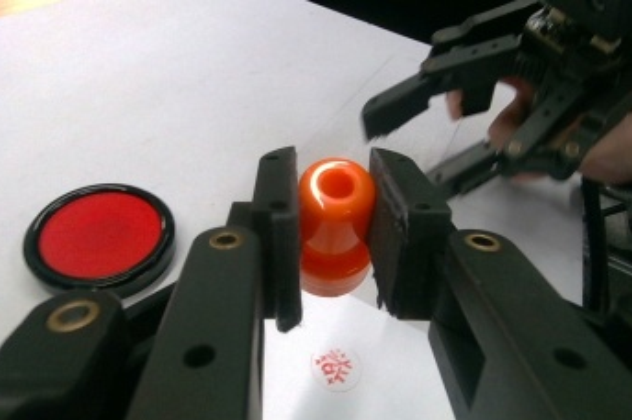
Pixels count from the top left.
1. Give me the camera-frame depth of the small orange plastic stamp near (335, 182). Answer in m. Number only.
0.103
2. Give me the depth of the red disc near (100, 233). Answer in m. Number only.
0.194
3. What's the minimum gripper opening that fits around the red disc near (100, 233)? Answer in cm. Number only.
5.4
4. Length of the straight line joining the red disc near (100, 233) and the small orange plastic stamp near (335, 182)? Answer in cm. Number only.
14.2
